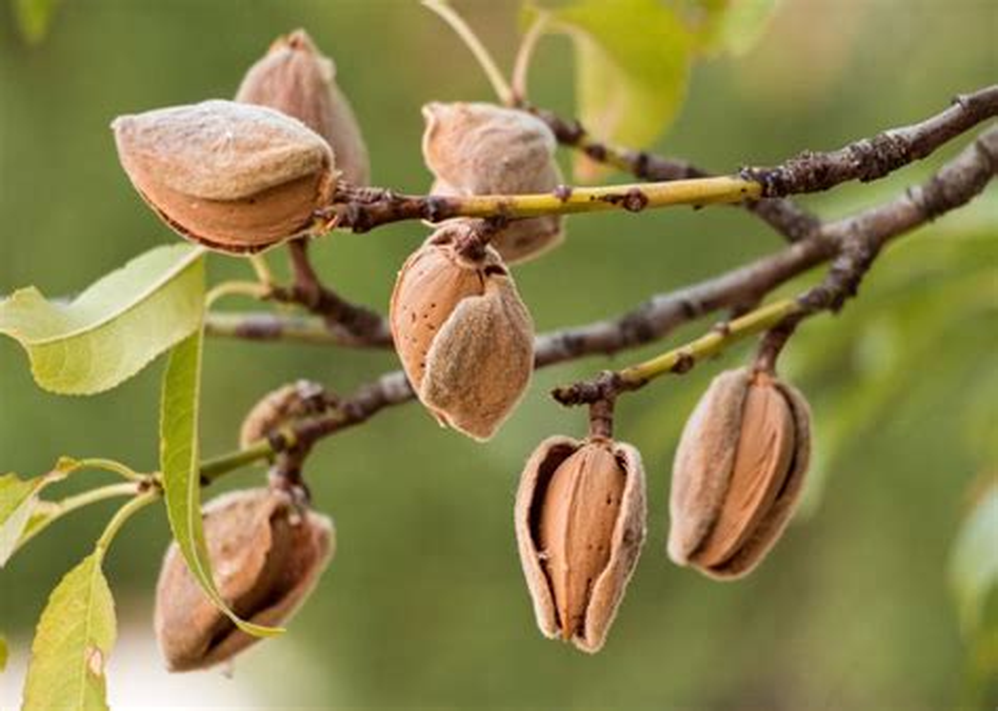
What's the distance from my viewpoint to point 232,219? No need to be exact. Answer in a sentence.

The estimated depth of point 232,219 from the camera is 18 inches.

How far does the camera sit from the budding twig seen at 531,207? No need to be exact. Answer in a sentence.

In camera coordinates, the budding twig seen at 531,207 has a depth of 17 inches.

Check whether the distance from the camera to the cracked open almond seen at 228,171 is below 40 inches. Reply YES or NO.

YES

What's the depth of the leaf stem seen at 527,55 in this frame? No need to be exact. Answer in a sentence.

Along the camera's viewing axis, the leaf stem seen at 527,55 is 24 inches out.

